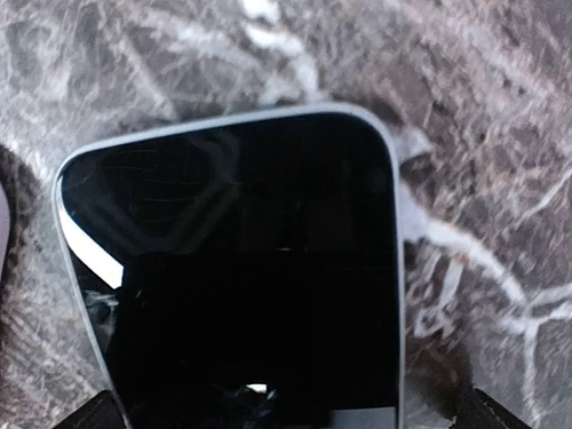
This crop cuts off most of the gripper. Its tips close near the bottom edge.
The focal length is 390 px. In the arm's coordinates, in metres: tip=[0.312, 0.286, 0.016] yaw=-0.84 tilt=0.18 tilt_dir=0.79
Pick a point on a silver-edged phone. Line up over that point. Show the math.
Silver-edged phone: at (243, 299)
Going straight down, the gripper lands at: (290, 418)
Offset right in the picture ≈ -0.010 m
Offset up in the picture ≈ 0.036 m
Picture right, in the arm's axes = (cos(yaw), sin(yaw)) = (cos(-0.84), sin(-0.84)) = (0.667, -0.745)
Picture up, in the arm's axes = (-sin(yaw), cos(yaw)) = (0.745, 0.667)
Move = offset right × picture right + offset up × picture up = -0.010 × (0.667, -0.745) + 0.036 × (0.745, 0.667) = (0.020, 0.031) m
Goal = tip + move = (0.312, 0.286) + (0.020, 0.031) = (0.332, 0.317) m
Distance to move = √(0.020² + 0.031²) = 0.037 m
Lined up before moving (within 0.02 m)? 0.037 ≥ 0.02, so no
